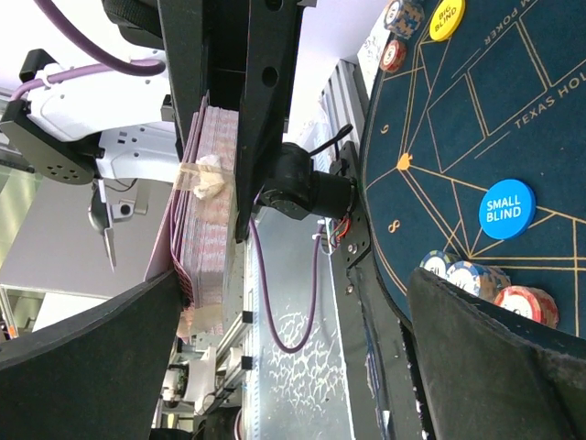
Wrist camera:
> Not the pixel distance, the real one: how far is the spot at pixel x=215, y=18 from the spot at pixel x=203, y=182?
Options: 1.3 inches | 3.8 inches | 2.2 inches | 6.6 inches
3.8 inches
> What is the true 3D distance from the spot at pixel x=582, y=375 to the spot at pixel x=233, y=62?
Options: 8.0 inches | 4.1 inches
8.0 inches
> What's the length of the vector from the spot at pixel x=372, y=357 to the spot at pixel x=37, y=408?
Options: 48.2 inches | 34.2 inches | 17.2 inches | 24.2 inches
17.2 inches
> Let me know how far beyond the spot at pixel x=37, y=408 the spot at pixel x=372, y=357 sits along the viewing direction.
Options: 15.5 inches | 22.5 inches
15.5 inches
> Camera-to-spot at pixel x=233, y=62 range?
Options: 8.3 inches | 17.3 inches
8.3 inches
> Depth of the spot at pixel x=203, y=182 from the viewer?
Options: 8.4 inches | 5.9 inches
5.9 inches
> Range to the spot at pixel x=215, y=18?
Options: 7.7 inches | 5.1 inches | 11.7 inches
7.7 inches
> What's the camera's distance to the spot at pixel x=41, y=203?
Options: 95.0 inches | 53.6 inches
95.0 inches
